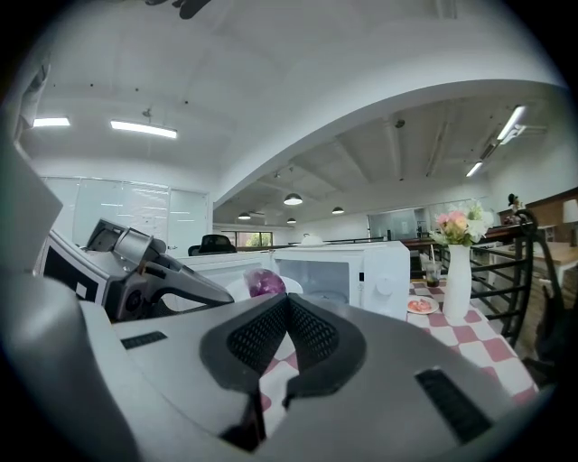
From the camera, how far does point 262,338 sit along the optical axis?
0.235 ft

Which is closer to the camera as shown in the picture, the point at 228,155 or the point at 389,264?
the point at 389,264

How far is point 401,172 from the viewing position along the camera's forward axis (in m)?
3.52

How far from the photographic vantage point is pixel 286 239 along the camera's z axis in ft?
17.95

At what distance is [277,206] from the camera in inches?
223.39

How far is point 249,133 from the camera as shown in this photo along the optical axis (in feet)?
7.05

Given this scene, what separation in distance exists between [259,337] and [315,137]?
65.54 inches

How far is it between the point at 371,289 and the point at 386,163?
14.778ft

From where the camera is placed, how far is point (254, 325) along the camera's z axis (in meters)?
0.07

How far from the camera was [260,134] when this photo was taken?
191.8cm

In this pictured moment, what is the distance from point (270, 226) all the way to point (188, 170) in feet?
11.42

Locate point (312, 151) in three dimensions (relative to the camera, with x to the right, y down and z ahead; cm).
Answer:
(54.6, -198.6, 317.8)

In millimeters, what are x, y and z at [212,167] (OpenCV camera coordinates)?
(-2064, -1640, 3159)

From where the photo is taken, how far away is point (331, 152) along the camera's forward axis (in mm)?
3208

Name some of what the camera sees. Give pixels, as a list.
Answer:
- eggplant (265, 283)

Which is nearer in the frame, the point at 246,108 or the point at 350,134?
the point at 246,108

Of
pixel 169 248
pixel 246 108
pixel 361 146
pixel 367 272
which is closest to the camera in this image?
pixel 367 272

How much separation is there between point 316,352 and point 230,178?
10.090 feet
